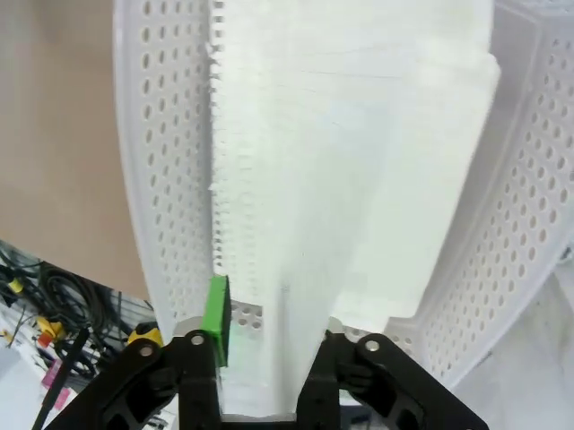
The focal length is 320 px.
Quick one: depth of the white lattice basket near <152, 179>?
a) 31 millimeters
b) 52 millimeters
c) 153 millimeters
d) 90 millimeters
c

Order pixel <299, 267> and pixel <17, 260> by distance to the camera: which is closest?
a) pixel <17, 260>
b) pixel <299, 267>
b

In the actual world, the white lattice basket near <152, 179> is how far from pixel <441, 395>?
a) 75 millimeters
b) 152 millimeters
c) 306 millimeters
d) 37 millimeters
b

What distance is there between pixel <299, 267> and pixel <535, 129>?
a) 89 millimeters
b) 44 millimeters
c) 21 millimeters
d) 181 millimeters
d

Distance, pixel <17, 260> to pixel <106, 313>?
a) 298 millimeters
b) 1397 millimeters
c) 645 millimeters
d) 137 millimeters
a

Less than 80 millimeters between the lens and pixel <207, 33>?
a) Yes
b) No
b

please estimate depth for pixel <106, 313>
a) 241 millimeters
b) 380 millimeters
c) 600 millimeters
c

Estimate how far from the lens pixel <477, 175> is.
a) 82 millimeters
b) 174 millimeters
b

